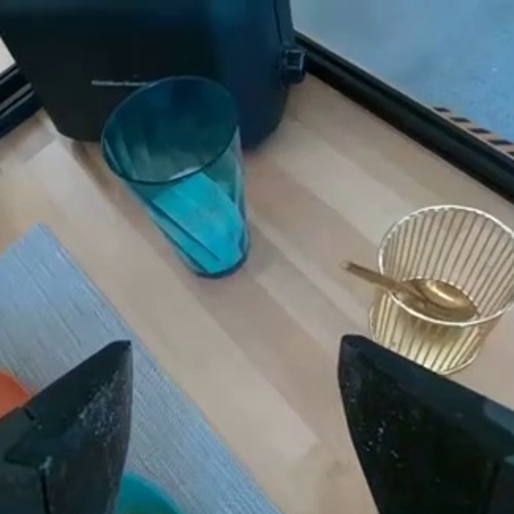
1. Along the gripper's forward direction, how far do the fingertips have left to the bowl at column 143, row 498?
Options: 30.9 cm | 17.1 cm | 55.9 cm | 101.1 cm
17.1 cm
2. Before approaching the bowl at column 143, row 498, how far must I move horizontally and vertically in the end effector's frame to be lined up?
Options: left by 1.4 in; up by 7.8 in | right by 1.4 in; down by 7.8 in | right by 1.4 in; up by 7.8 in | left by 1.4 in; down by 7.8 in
left by 1.4 in; down by 7.8 in
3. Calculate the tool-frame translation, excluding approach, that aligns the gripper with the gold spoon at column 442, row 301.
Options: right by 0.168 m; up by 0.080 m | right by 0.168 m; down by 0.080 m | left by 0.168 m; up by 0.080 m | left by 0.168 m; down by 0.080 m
right by 0.168 m; down by 0.080 m
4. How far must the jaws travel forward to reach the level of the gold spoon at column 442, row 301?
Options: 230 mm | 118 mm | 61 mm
230 mm
